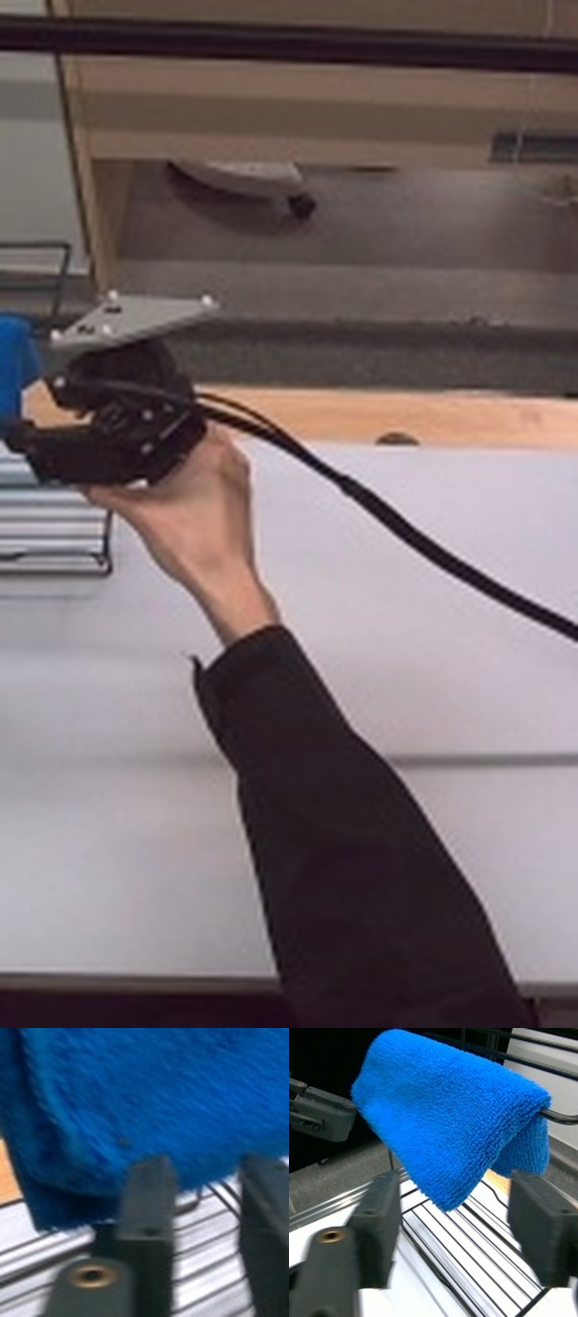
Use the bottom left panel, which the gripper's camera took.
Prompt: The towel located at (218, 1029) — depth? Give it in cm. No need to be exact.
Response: 13 centimetres.

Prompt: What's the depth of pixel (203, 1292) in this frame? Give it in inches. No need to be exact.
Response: 14 inches.

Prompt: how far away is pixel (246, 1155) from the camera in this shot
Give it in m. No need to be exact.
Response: 0.13 metres.

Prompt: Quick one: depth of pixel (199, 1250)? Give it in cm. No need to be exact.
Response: 38 centimetres.

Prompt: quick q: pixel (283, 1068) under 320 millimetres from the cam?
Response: Yep.

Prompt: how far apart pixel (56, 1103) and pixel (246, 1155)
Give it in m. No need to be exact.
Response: 0.05 metres.

